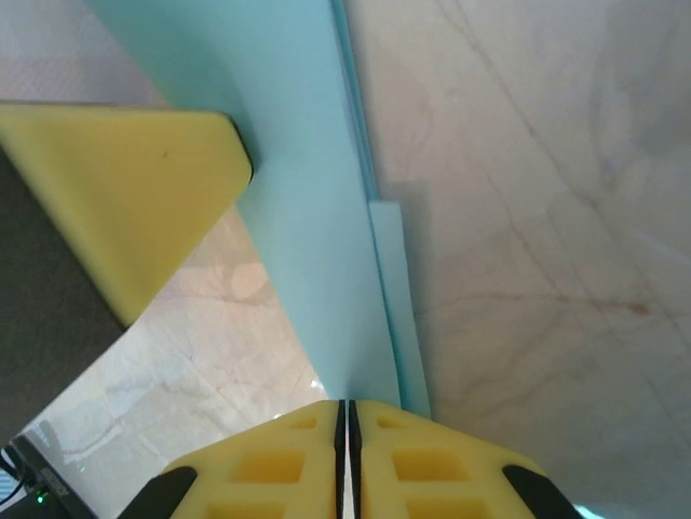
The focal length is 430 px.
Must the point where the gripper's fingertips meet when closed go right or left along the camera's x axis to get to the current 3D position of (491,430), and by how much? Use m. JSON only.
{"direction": "right", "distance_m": 0.027}

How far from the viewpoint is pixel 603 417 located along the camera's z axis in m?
0.066

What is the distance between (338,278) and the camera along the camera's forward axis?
3.47 inches

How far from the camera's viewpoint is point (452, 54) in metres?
0.061

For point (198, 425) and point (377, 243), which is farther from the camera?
point (198, 425)

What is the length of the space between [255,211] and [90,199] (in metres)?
0.040

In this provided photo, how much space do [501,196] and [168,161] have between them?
0.054 meters

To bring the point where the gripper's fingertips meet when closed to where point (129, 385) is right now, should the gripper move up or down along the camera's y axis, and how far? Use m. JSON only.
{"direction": "down", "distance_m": 0.022}

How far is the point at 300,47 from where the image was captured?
74 mm

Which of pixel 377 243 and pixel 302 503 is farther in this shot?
pixel 377 243

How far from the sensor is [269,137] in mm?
86

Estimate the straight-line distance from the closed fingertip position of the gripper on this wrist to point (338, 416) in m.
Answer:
0.014

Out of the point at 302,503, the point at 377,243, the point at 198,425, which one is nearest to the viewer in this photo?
the point at 302,503

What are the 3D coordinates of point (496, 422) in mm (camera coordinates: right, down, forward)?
(29, 30, 78)

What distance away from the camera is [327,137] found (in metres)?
0.078

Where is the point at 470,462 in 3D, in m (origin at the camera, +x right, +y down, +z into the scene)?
(0.019, 0.030, 0.063)

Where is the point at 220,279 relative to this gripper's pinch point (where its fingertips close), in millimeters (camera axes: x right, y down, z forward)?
(-35, -30, 25)

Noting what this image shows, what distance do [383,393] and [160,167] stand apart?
0.062 metres

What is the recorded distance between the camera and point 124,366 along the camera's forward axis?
0.186 m

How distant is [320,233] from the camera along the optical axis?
0.285ft

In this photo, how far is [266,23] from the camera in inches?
3.00

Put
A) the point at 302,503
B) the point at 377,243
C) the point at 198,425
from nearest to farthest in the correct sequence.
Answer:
the point at 302,503 < the point at 377,243 < the point at 198,425

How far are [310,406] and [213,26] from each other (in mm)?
78

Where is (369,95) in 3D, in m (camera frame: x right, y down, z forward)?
(0.005, -0.028, 0.072)

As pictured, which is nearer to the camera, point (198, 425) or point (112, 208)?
point (112, 208)

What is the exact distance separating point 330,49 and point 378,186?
0.080ft
